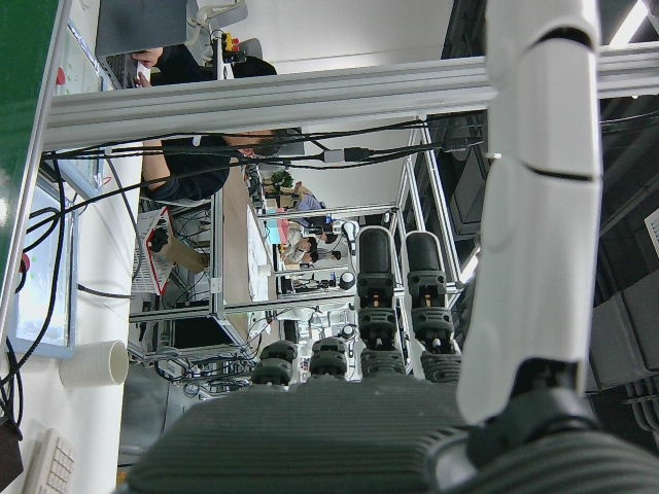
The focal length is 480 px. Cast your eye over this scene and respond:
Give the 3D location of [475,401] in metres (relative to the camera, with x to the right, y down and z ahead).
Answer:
(0.031, 0.033, 0.103)

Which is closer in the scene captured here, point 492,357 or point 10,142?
point 492,357

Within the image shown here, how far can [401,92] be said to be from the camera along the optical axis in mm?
581

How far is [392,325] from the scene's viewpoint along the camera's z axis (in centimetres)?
22.6

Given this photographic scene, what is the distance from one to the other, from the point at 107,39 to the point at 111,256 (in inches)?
21.40

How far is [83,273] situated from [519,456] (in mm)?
1073

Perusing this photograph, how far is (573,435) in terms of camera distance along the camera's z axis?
0.08 metres

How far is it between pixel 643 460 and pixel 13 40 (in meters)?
0.47

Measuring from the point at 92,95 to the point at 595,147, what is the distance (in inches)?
24.43

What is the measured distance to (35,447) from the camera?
2.585 feet

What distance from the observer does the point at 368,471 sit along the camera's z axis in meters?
0.09

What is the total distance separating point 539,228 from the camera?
0.309ft

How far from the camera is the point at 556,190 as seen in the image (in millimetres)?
94

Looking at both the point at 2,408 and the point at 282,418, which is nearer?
the point at 282,418

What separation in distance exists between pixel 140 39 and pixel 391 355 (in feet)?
4.04

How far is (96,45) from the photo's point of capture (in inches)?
46.43

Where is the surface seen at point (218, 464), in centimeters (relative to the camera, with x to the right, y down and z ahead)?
(-2.2, 4.2, 9.3)

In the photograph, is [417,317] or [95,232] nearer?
[417,317]

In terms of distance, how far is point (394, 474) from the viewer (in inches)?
3.58

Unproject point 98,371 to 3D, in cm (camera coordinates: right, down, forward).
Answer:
(-43.8, 22.7, 89.8)

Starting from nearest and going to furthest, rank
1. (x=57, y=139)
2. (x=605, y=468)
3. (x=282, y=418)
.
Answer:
1. (x=605, y=468)
2. (x=282, y=418)
3. (x=57, y=139)

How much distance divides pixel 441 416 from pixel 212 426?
0.167 ft

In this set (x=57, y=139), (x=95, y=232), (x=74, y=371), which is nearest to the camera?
(x=57, y=139)
